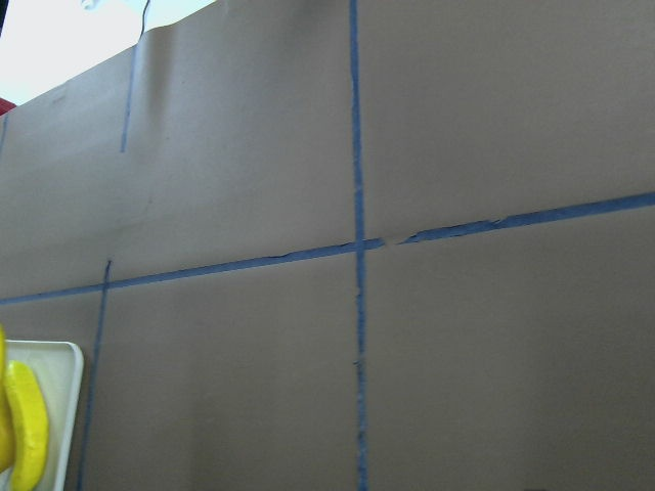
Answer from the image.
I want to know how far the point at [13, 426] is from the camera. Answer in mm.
around 641mm
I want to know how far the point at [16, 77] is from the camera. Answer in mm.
around 1208mm
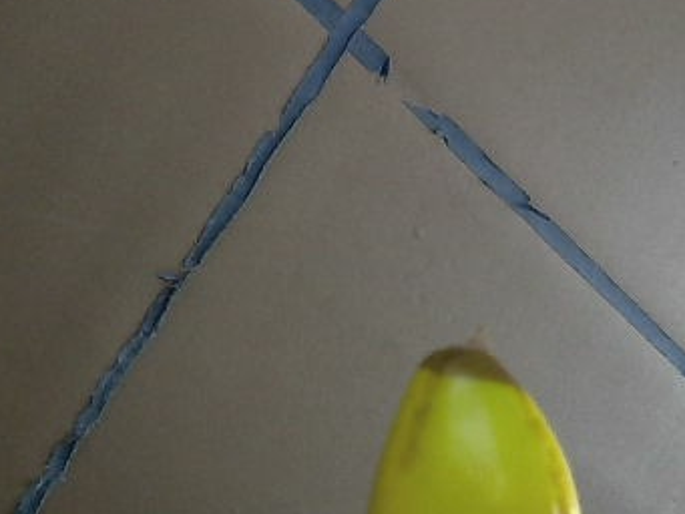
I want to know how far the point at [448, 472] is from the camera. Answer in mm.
around 146mm
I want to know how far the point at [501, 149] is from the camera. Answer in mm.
around 400mm
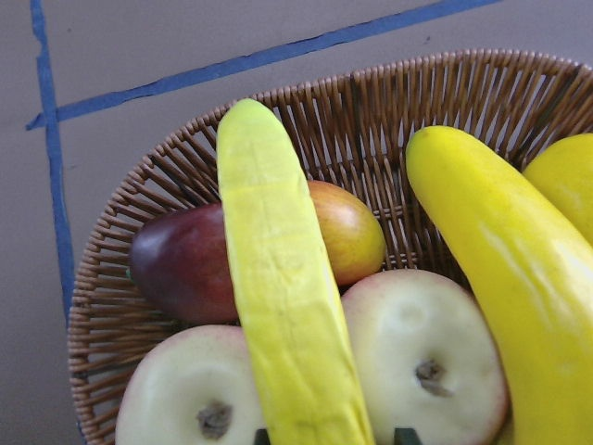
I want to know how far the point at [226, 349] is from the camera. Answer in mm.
around 172mm
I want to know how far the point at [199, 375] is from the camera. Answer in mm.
around 166mm
